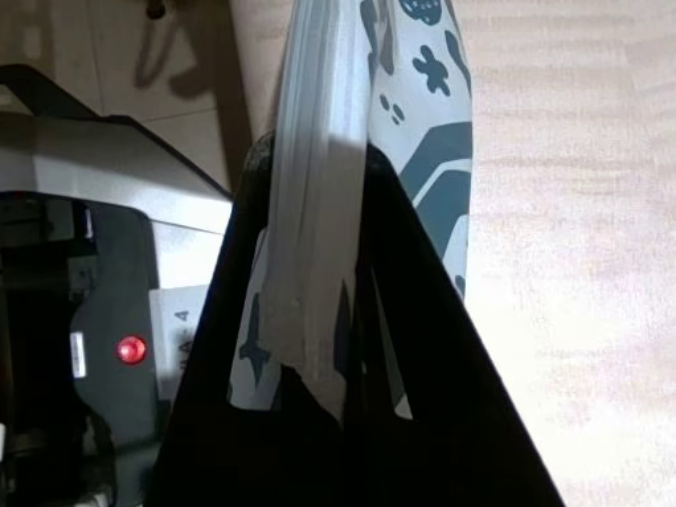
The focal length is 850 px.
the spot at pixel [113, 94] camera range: 42.3 in
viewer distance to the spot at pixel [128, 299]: 31.4 in
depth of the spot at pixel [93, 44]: 42.3 in
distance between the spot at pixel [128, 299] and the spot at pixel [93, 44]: 17.3 in
